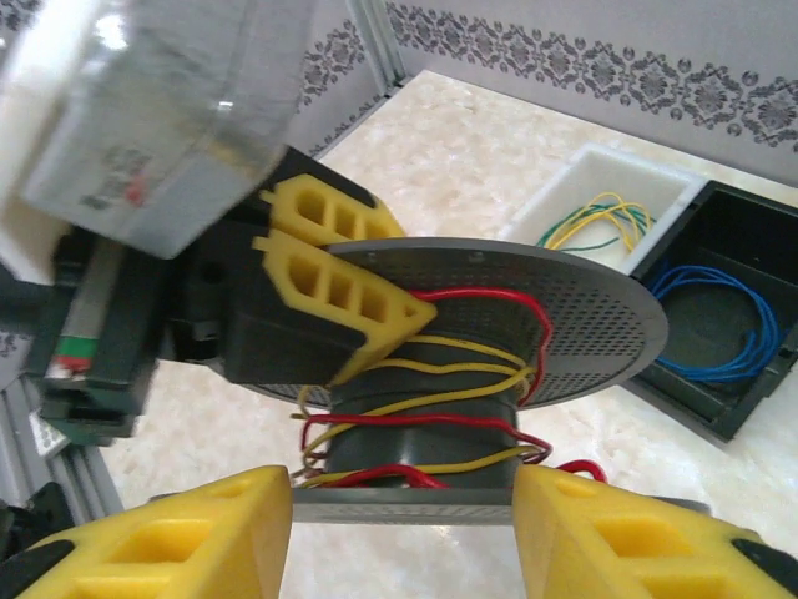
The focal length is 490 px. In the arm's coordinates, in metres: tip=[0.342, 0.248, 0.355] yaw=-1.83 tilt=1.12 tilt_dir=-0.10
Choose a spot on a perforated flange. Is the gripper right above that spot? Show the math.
Perforated flange: at (611, 325)
Going straight down, the gripper lands: below the image
Gap right in the image ≈ 0.057 m
Gap up in the image ≈ 0.072 m
Image right, in the arm's axes = (cos(yaw), sin(yaw)) = (cos(-1.83), sin(-1.83)) = (-0.256, -0.967)
Image up, in the arm's axes = (-sin(yaw), cos(yaw)) = (0.967, -0.256)
Move = gap right × image right + gap up × image up = 0.057 × (-0.256, -0.967) + 0.072 × (0.967, -0.256) = (0.055, -0.074) m
Target = tip + move = (0.342, 0.248) + (0.055, -0.074) = (0.397, 0.174) m
Distance to move = √(0.055² + (-0.074)²) = 0.092 m
Lined up (within 0.02 m)? 0.092 ≥ 0.02, so no
